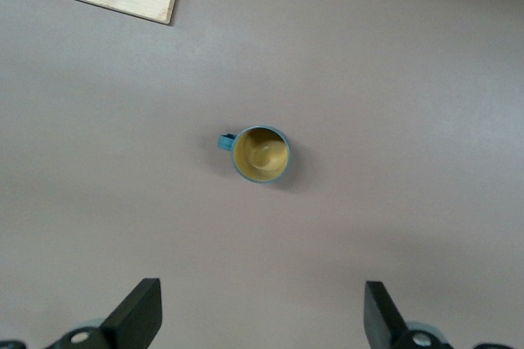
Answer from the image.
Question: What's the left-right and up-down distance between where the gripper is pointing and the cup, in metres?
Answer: left: 0.033 m / up: 0.032 m

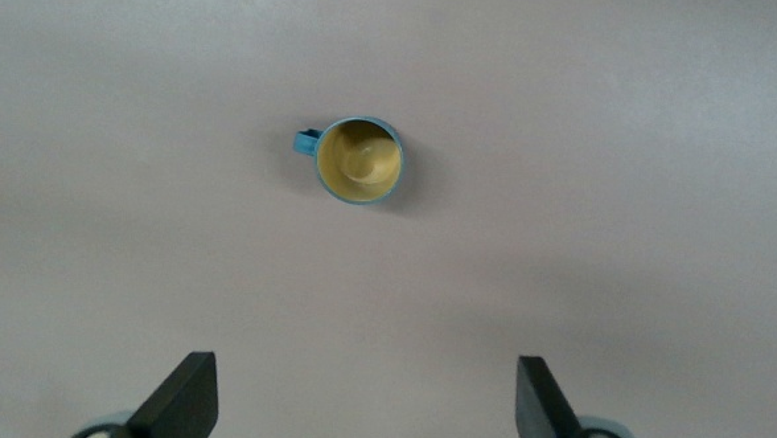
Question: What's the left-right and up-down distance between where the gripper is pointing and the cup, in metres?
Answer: left: 0.037 m / up: 0.037 m

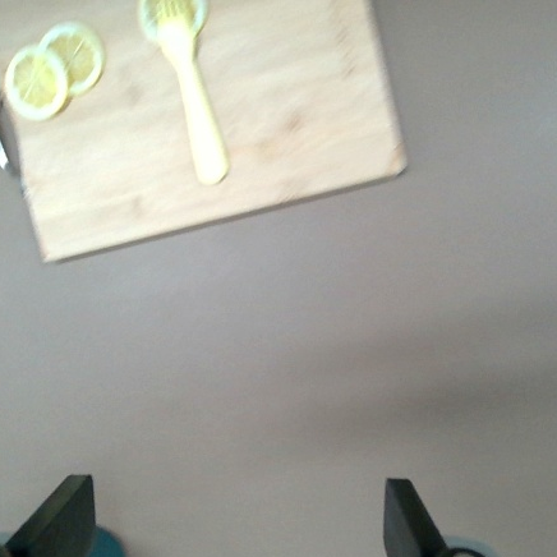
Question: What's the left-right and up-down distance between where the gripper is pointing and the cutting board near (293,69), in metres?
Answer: right: 0.027 m / up: 0.236 m

